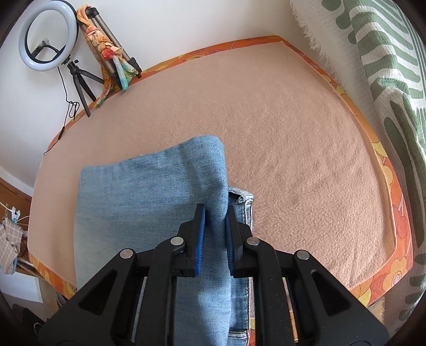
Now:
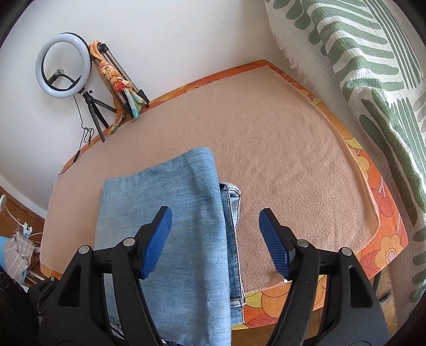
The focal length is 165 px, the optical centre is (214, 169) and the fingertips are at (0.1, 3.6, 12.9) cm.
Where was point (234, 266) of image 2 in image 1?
[243, 299]
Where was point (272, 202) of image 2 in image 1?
[291, 213]
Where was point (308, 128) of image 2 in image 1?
[334, 122]
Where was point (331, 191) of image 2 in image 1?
[356, 205]
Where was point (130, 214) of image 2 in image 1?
[109, 219]
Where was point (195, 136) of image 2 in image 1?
[194, 115]
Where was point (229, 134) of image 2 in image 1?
[239, 115]
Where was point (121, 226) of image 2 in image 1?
[99, 232]
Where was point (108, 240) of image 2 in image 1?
[87, 245]
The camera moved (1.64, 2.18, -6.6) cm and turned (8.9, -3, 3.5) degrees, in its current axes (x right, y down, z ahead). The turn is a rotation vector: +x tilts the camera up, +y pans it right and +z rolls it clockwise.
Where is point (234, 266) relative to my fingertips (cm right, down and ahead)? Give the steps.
Match in image 1: (243, 299)
Lens distortion: too large to triangulate
Depth ≈ 15.6 cm
Right of the camera ≈ 2.2 cm
Down from the camera ≈ 10.6 cm
Offset = (right, down, depth) − fingertips = (2.2, 10.6, 15.6) − (0.1, 3.6, 12.9) = (2.1, 7.0, 2.7) cm
If I closed now, would that point be between the fingertips? no
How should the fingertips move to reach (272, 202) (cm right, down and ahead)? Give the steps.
Match in image 1: (291, 213)
Lens distortion: too large to triangulate
Depth ≈ 21.3 cm
Right of the camera ≈ 7.9 cm
Down from the camera ≈ 4.5 cm
Offset = (right, down, depth) − fingertips = (7.9, 4.5, 21.3) − (0.1, 3.6, 12.9) = (7.8, 0.9, 8.4) cm
If I closed now, would that point be between the fingertips? no
